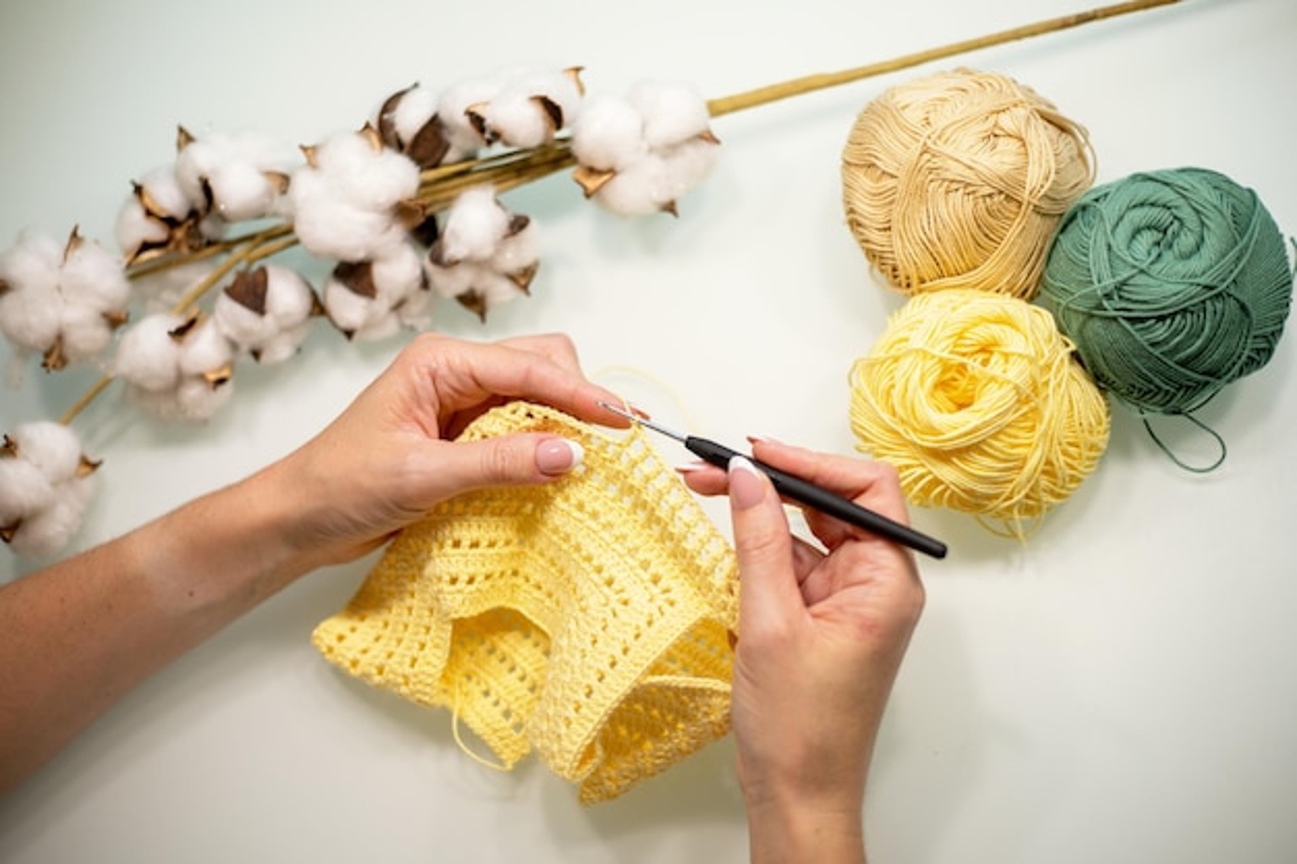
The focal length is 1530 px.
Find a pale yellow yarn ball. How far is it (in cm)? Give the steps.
Pixel: (978, 407)
Edge pixels: (875, 347), (1092, 471)
Size in pixels = √((1092 − 875)² + (471 − 347)²) = 250 px
Real size ≈ 12.2 cm
Distance from the camera = focal length × real size / size in pixels = 1530 × 12.2 / 250 = 74.7 cm
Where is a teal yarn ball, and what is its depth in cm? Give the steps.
Pixel: (1169, 286)
Edge pixels: (1043, 276), (1291, 297)
Size in pixels = √((1291 − 1043)² + (297 − 276)²) = 249 px
Real size ≈ 12.1 cm
Distance from the camera = focal length × real size / size in pixels = 1530 × 12.1 / 249 = 74.3 cm
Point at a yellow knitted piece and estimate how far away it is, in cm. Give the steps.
Pixel: (558, 614)
Edge pixels: (355, 597), (732, 626)
Size in pixels = √((732 − 355)² + (626 − 597)²) = 378 px
Real size ≈ 18.3 cm
Distance from the camera = focal length × real size / size in pixels = 1530 × 18.3 / 378 = 74.1 cm
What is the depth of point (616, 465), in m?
0.724
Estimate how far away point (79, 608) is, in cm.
76.9
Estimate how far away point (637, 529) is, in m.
0.729
